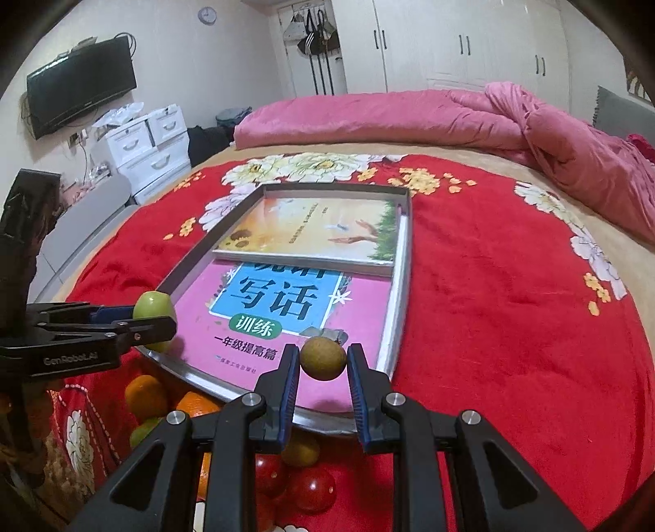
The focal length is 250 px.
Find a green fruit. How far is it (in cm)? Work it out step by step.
Position in the image: (321, 355)
Edge pixels: (313, 378), (332, 340)
Apparent span = √((332 − 313)² + (378 − 340)²) = 42 px
True span ≈ 2.1 cm
Depth = focal length × true span ÷ apparent span = 250 × 2.1 ÷ 42 = 12.5 cm
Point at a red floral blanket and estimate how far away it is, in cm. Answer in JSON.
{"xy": [524, 329], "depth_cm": 16.1}
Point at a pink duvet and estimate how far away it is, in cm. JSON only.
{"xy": [421, 115], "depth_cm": 52.8}
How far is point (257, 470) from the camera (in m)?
0.115
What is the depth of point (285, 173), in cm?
44.6
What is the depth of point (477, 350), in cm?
16.1
